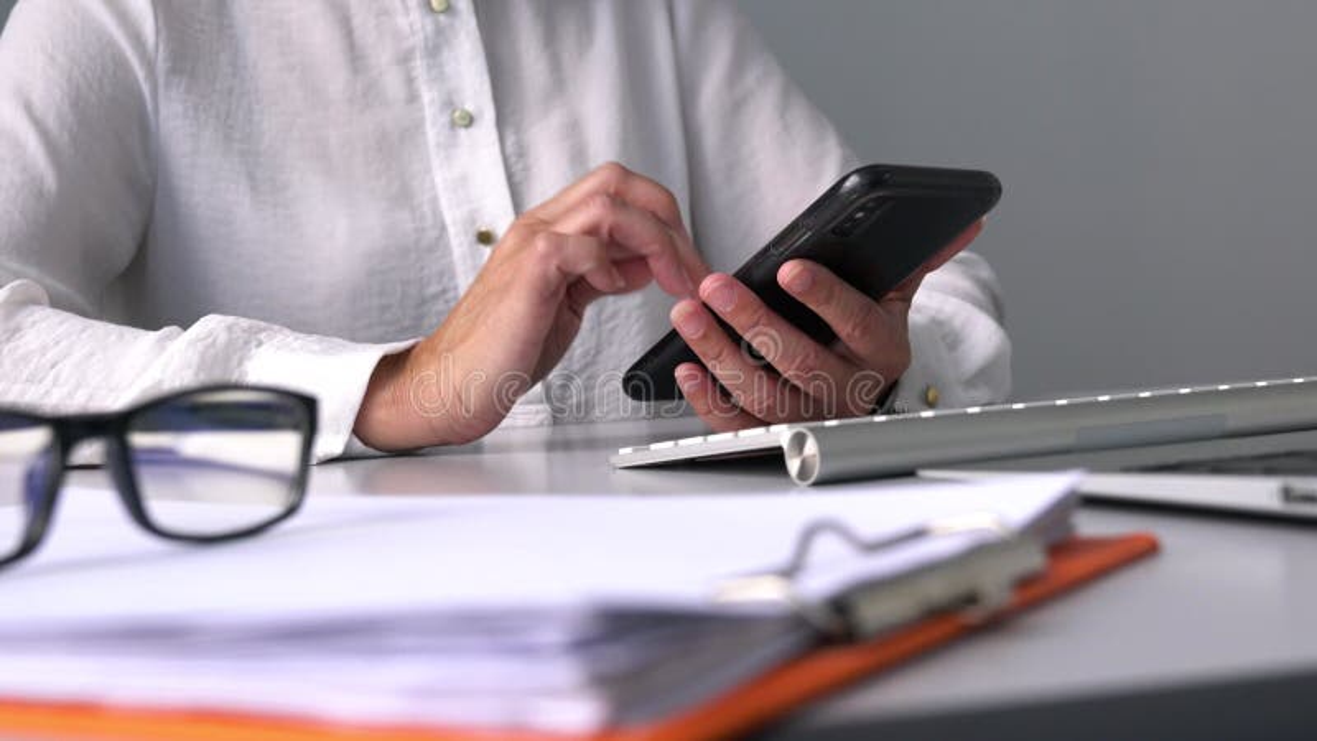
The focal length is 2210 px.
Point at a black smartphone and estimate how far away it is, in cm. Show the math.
Location: (846, 244)
Edge pixels: (623, 382), (981, 172)
Size in the image = √((981 − 623)² + (382 − 172)²) = 415 px
True size ≈ 16.0 cm
Depth = focal length × true size / size in the image = 2210 × 16.0 / 415 = 85.2 cm
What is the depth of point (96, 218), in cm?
110.8
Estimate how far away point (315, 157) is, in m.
1.160
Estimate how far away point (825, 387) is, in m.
0.906
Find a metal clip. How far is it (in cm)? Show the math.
Location: (904, 591)
Edge pixels: (716, 598), (1042, 559)
Size in the image = √((1042 − 716)² + (598 − 559)²) = 328 px
True size ≈ 7.2 cm
Depth = focal length × true size / size in the image = 2210 × 7.2 / 328 = 48.5 cm
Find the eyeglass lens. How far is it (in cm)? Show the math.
Location: (218, 460)
Edge pixels: (134, 476), (303, 443)
Size in the image = √((303 − 134)² + (476 − 443)²) = 172 px
True size ≈ 4.5 cm
Depth = focal length × true size / size in the image = 2210 × 4.5 / 172 = 57.8 cm
